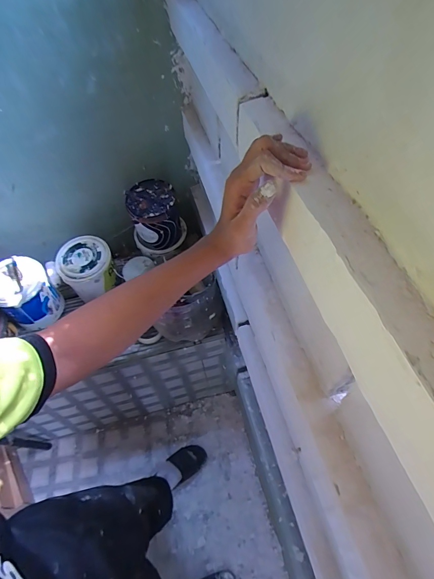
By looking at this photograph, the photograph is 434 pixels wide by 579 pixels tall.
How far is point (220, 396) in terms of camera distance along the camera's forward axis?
1.579 meters

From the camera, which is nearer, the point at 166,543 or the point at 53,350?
the point at 53,350

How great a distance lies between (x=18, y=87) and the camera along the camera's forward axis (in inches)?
35.91

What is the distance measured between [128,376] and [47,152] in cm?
78.3

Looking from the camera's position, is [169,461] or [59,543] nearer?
[59,543]

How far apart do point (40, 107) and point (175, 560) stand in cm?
157.1

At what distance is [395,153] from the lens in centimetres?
25.1

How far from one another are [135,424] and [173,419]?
164 millimetres

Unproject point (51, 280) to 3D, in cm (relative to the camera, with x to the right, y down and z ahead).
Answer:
(-59.7, -3.2, 125.1)

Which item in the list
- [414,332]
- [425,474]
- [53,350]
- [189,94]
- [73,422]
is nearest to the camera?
[425,474]

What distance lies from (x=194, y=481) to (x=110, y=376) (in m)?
0.591

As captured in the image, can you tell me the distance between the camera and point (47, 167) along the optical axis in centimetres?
112.3

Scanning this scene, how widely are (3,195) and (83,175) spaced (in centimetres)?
25.5

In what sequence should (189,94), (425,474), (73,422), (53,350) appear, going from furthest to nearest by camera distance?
1. (73,422)
2. (189,94)
3. (53,350)
4. (425,474)

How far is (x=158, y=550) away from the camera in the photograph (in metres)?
1.268

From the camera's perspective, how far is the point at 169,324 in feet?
3.375

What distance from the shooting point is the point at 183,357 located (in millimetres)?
1221

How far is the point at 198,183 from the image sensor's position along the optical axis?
1.194 metres

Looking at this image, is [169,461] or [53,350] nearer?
[53,350]

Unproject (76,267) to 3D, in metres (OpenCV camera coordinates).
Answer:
(-0.445, -0.068, 1.093)

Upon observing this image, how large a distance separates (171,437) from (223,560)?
469 millimetres

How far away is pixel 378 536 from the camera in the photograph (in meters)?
0.397

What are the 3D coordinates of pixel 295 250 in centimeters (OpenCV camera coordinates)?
(8.3, -4.1, 36.6)
